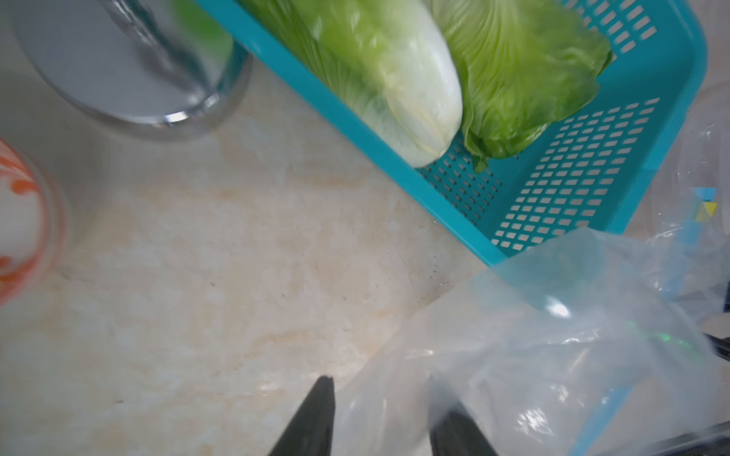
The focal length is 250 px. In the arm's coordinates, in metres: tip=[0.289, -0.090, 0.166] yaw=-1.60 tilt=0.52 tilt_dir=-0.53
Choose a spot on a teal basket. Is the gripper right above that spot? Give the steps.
Teal basket: at (579, 179)
Spot straight below the gripper: (331, 295)
Offset right in the picture: about 0.226 m
Offset up in the picture: about 0.102 m
Picture right, in the arm's axes = (cos(yaw), sin(yaw)) = (cos(-1.60), sin(-1.60)) = (-0.029, -1.000)
Picture up, in the arm's axes = (-sin(yaw), cos(yaw)) = (1.000, -0.029)
Move = offset right * picture right + offset up * picture up = 0.226 * (-0.029, -1.000) + 0.102 * (1.000, -0.029) = (0.095, -0.229) m
Goal = tip + move = (0.289, -0.090) + (0.095, -0.229) = (0.384, -0.319) m
Length of the move = sqrt(0.095^2 + (-0.229)^2) = 0.248 m
Lined up (within 0.02 m)? 0.248 >= 0.02, so no
